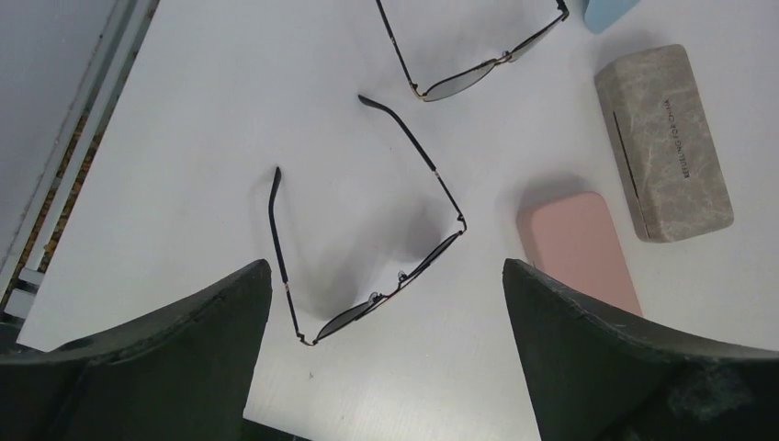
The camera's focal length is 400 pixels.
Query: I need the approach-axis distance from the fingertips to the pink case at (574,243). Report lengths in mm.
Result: 106
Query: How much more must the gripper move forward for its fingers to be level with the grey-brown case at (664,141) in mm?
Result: 173
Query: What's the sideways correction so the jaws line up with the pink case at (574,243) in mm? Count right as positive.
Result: +148
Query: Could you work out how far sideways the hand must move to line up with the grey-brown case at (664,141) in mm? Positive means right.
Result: +226
